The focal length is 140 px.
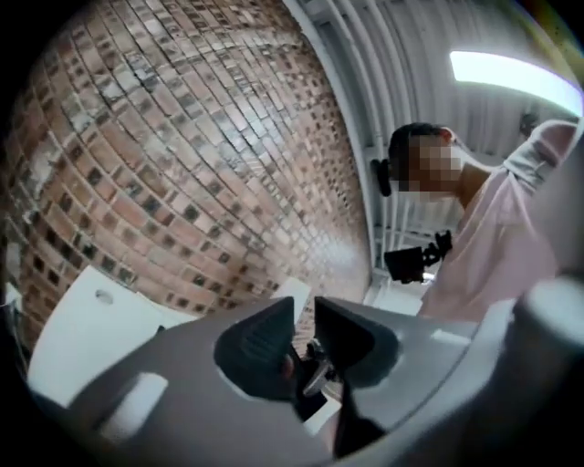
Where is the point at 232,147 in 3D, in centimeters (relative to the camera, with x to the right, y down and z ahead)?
(-22.9, -31.2, 43.1)

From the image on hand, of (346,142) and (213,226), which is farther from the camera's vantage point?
(346,142)

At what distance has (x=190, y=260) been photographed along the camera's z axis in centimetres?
41.2

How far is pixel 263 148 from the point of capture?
1.701ft

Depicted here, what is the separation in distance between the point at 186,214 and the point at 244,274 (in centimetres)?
34.5

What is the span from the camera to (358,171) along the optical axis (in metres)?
1.248

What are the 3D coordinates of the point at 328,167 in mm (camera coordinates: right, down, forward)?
(225, -443, 870)

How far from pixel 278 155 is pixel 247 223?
13.48 inches

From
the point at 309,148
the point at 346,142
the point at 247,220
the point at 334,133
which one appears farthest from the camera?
the point at 346,142

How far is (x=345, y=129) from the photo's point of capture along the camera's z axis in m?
0.952

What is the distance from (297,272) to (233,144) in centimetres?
77.7

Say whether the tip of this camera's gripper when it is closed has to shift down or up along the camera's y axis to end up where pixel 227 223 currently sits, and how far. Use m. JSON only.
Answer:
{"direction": "up", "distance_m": 0.089}

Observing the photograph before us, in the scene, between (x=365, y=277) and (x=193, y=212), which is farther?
(x=365, y=277)

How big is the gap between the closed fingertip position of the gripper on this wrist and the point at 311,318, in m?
1.330

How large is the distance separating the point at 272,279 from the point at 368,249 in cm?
199.4

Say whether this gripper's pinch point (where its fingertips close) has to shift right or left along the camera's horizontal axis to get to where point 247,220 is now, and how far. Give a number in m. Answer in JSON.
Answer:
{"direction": "left", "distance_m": 0.203}

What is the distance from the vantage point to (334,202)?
101.5cm

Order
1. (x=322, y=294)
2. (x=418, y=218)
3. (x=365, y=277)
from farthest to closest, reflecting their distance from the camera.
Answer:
(x=365, y=277), (x=418, y=218), (x=322, y=294)

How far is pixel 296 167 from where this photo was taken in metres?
0.673

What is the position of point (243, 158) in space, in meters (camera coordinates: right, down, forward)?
(-0.199, -0.286, 0.473)

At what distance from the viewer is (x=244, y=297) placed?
0.609 metres

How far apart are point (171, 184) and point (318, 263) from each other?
99.4cm

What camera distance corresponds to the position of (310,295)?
1074 mm

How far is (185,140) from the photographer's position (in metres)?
0.315

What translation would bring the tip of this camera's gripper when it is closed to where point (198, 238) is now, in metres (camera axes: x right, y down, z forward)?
(-0.344, -0.032, 0.312)

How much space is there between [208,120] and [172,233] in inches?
15.66

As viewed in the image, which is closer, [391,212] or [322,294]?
[322,294]
